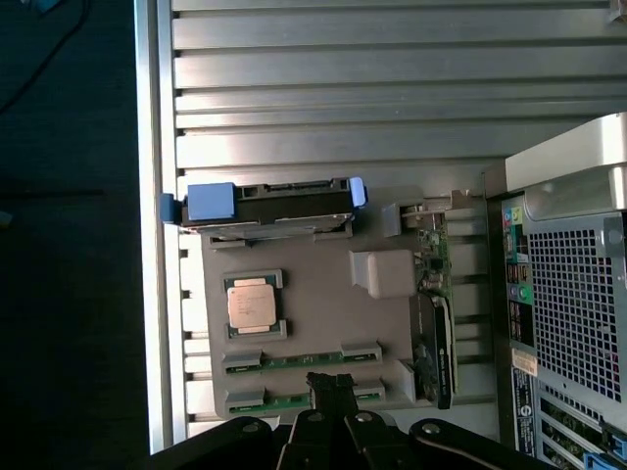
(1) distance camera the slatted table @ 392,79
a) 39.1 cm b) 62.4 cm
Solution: a) 39.1 cm
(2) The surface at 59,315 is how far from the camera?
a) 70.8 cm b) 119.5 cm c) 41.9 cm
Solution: b) 119.5 cm
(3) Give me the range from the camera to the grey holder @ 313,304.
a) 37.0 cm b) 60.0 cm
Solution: a) 37.0 cm
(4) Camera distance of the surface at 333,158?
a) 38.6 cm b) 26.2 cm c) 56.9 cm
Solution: a) 38.6 cm
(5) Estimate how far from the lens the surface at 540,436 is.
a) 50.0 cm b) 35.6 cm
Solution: b) 35.6 cm
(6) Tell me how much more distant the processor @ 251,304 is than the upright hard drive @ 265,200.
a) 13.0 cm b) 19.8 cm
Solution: a) 13.0 cm
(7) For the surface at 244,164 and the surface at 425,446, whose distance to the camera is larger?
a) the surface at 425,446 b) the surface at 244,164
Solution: b) the surface at 244,164
